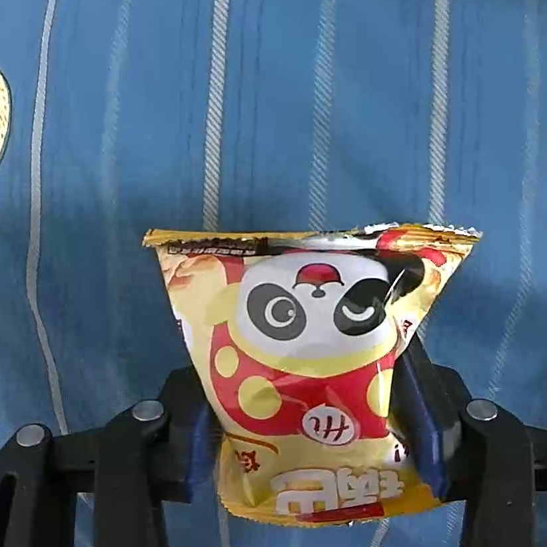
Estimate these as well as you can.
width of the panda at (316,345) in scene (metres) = 0.038
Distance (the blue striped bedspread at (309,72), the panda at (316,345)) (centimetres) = 8.2
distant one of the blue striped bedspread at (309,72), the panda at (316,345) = blue striped bedspread
